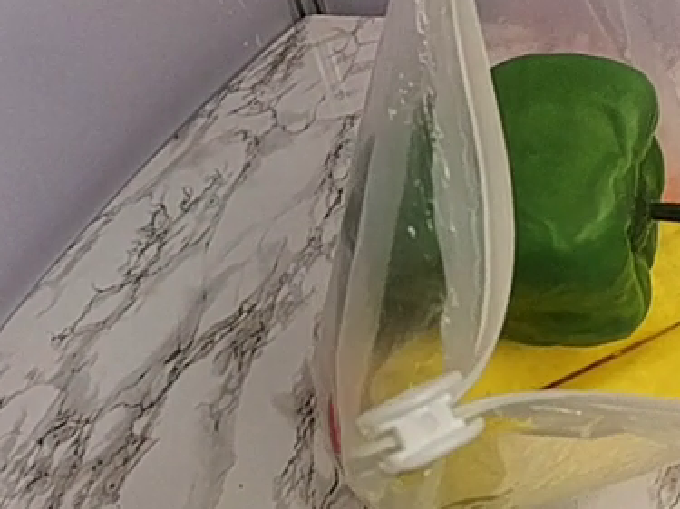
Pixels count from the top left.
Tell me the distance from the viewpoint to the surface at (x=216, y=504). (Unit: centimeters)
Approx. 30.9cm
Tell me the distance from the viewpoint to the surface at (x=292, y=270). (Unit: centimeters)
Approx. 41.2cm
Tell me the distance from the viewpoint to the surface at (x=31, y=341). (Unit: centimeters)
Approx. 44.8cm
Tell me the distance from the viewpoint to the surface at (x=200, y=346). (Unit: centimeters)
Approx. 39.0cm
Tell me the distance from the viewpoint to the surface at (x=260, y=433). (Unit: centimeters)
Approx. 33.3cm
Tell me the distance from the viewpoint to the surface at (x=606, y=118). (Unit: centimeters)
Approx. 13.7cm
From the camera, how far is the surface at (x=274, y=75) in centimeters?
Approx. 61.2cm
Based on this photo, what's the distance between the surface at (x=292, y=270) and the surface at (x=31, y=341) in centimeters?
Approx. 22.7cm
